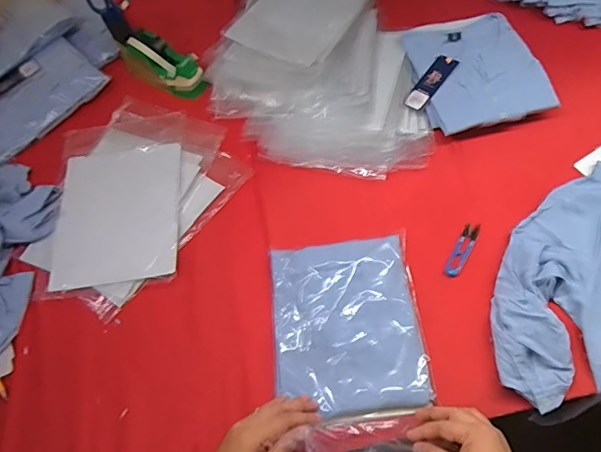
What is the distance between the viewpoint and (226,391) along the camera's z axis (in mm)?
640

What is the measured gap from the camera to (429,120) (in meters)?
0.783

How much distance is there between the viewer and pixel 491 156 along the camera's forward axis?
2.487 ft

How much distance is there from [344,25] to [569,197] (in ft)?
1.785

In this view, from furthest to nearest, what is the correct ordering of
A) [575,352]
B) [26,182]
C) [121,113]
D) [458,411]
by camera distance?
[121,113], [26,182], [575,352], [458,411]

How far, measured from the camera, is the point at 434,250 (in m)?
0.705

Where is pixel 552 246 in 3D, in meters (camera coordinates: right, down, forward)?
(0.388, 0.031, 0.644)

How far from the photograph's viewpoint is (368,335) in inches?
23.88

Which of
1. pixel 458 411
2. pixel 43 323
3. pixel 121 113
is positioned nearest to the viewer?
pixel 458 411

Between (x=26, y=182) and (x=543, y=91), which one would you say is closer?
(x=543, y=91)

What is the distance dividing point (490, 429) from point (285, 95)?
604 mm

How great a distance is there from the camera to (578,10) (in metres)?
0.856

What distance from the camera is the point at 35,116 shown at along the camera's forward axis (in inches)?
35.46

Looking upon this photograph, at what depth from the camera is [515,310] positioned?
595 millimetres

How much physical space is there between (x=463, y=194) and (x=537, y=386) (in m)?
0.323

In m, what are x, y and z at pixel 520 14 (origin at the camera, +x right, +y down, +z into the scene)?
(0.473, -0.454, 0.903)

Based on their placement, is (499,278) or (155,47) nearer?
(499,278)

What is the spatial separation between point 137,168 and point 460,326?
2.059 feet

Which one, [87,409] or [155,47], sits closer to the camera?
[87,409]

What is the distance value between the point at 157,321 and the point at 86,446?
7.19 inches

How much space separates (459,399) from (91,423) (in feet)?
1.655

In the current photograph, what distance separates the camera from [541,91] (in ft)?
2.403

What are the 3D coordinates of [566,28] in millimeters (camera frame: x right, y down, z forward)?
(565, -419, 883)
